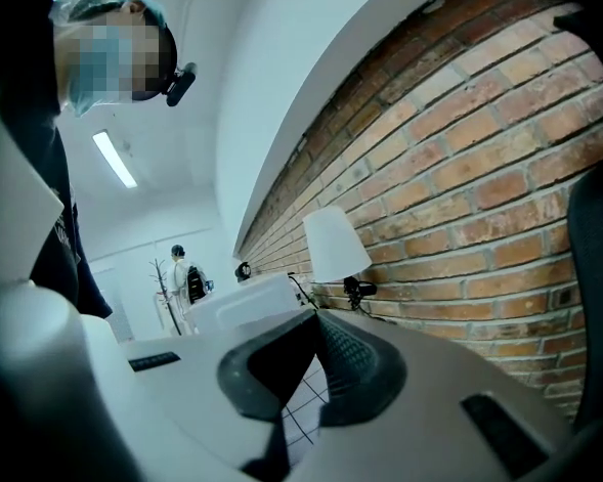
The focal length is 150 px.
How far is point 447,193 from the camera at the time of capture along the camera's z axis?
0.717ft

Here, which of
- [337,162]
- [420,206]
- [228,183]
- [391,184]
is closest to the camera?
[420,206]

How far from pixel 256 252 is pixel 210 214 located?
81.22 inches

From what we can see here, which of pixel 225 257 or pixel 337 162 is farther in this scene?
pixel 225 257

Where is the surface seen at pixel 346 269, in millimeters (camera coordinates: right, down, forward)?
(99, 64, 329)

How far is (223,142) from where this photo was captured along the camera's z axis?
1.291 m

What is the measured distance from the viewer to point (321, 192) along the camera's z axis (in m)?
0.538

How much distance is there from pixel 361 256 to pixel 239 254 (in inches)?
116.04

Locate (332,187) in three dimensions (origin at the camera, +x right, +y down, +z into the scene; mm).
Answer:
(101, -177, 489)

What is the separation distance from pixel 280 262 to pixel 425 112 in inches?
42.37

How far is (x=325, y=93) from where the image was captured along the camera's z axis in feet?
1.039

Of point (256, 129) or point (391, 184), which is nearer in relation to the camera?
point (391, 184)

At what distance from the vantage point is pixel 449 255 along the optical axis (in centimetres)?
24.1

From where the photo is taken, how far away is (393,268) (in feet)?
1.216

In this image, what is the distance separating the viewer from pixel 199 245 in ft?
9.215

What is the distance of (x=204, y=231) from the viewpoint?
2.893 metres

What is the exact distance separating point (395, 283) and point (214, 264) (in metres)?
3.200

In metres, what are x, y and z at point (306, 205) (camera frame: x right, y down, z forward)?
(0.021, -0.151, 0.640)

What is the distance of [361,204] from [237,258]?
3.078 meters

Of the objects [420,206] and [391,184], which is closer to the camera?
[420,206]

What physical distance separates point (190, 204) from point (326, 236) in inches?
139.48

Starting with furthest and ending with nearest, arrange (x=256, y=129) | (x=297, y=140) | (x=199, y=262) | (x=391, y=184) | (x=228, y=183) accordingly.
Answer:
(x=199, y=262) → (x=228, y=183) → (x=256, y=129) → (x=297, y=140) → (x=391, y=184)

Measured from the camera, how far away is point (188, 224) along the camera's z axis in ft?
9.141
